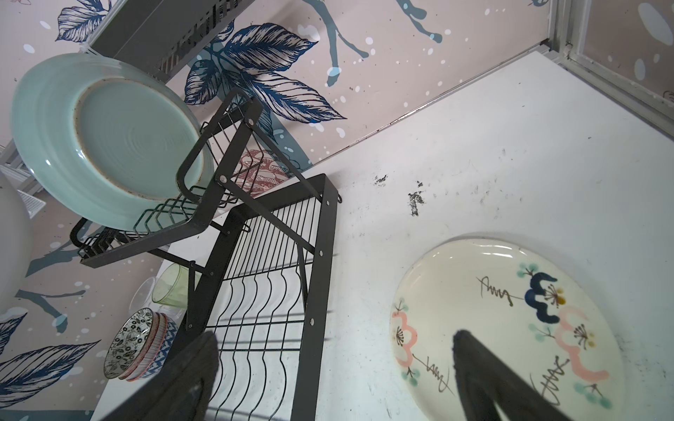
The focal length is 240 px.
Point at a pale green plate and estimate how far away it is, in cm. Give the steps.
Pixel: (106, 130)
Edge pixels: (65, 205), (134, 67)
Apparent span = sqrt((134 - 65)^2 + (205 - 67)^2) = 154 px
True span: about 17.0 cm
Distance = focal length * true span / apparent span = 240 * 17.0 / 154 = 26.5 cm
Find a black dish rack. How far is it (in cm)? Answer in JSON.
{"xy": [270, 258], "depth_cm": 48.7}
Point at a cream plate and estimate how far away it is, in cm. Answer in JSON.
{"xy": [485, 287], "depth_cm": 27.5}
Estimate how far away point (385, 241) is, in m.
0.389
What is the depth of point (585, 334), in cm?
21.1
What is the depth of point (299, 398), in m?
0.267
